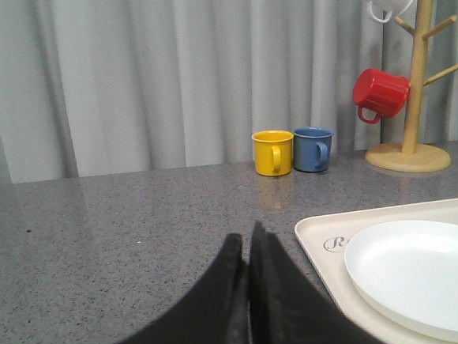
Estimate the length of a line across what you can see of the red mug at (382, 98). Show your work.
True size ≈ 9.2 cm
Opposite edges: (353, 90), (403, 104)
Size in the image = √((403 - 353)² + (104 - 90)²) = 52 px
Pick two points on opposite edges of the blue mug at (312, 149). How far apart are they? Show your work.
True size ≈ 6.7 cm
Opposite edges: (294, 146), (329, 152)
Size in the image = √((329 - 294)² + (152 - 146)²) = 36 px
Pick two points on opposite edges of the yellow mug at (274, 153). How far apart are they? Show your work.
True size ≈ 6.5 cm
Opposite edges: (255, 153), (291, 153)
Size in the image = 291 - 255 = 36 px
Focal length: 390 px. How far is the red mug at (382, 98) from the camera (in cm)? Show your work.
Distance from the camera = focal length × true size / size in the image = 390 × 9.2 / 52 = 69.0 cm
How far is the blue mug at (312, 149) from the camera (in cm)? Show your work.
Distance from the camera = focal length × true size / size in the image = 390 × 6.7 / 36 = 72.6 cm
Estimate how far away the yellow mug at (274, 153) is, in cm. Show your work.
Distance from the camera = focal length × true size / size in the image = 390 × 6.5 / 36 = 70.4 cm
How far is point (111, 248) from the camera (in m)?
0.480
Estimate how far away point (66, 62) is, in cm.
66.3
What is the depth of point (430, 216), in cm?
52.0
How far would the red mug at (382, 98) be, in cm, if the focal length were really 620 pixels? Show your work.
Distance from the camera = focal length × true size / size in the image = 620 × 9.2 / 52 = 109.7 cm
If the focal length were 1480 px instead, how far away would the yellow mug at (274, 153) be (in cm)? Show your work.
Distance from the camera = focal length × true size / size in the image = 1480 × 6.5 / 36 = 267.2 cm
